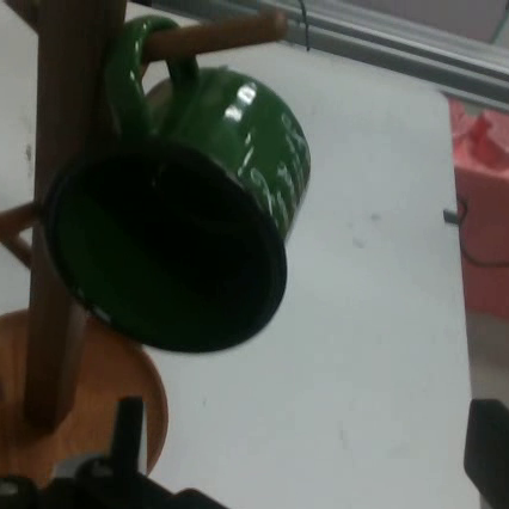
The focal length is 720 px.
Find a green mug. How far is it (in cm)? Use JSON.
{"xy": [169, 224], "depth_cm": 32.4}
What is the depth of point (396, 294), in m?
0.598
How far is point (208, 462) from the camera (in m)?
0.468
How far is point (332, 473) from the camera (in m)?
0.480
